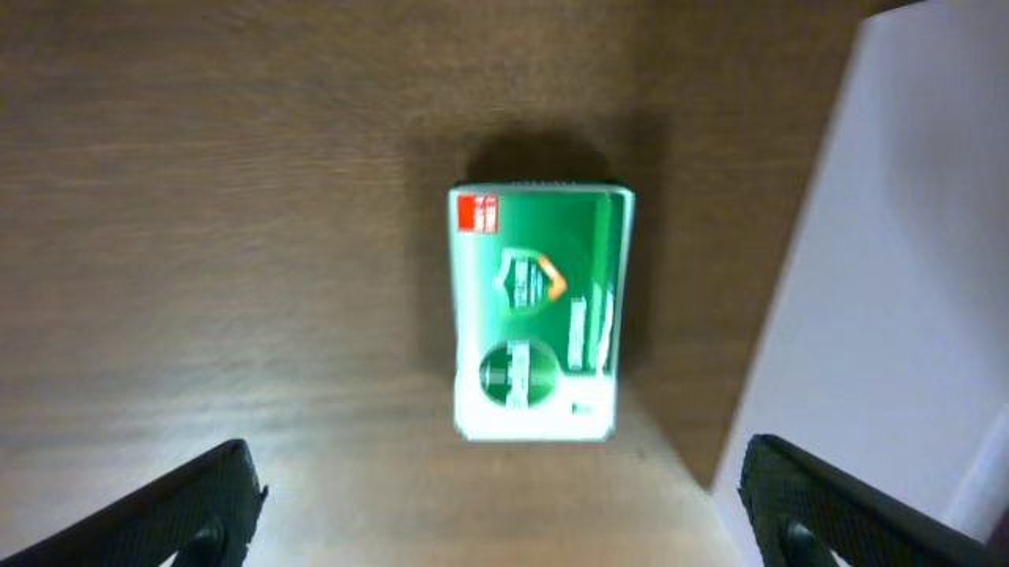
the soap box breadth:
54 millimeters
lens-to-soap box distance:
163 millimeters
